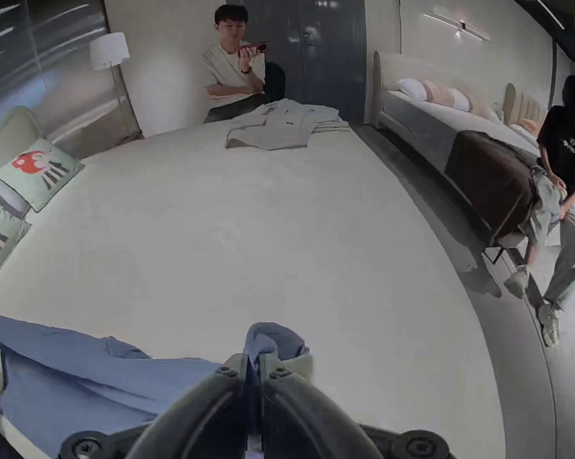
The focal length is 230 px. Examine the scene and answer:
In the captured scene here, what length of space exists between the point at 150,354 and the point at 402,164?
2.16 metres

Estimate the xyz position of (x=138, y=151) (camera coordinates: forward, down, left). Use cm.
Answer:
(93.5, -41.0, 71.3)

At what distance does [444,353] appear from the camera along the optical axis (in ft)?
0.86

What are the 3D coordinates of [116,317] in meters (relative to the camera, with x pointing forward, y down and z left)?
(0.303, 0.147, 0.295)

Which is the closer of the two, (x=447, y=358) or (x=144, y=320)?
(x=447, y=358)

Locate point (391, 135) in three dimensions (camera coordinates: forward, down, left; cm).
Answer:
(233.0, -106.7, -118.3)

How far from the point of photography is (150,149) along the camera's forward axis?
0.92 metres

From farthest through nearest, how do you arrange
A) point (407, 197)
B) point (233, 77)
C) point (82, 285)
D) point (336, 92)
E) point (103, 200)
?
point (336, 92), point (233, 77), point (103, 200), point (407, 197), point (82, 285)

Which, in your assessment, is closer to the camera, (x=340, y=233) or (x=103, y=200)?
(x=340, y=233)

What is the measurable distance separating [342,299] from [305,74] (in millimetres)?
2706

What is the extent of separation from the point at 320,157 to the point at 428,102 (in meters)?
2.06

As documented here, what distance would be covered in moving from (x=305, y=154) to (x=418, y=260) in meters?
0.47

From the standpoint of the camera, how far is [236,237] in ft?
1.45

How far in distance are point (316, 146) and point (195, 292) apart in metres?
0.62

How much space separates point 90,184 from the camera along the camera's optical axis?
74.0cm

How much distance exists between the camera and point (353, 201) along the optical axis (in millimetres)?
521

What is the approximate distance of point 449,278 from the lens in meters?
0.36

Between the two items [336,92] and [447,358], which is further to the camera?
[336,92]

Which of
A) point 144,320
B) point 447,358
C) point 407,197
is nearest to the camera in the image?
point 447,358

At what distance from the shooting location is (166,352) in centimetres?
26.7

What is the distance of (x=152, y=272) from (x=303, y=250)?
11.36 inches

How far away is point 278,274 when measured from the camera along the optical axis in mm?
374

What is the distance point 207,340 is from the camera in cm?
28.7
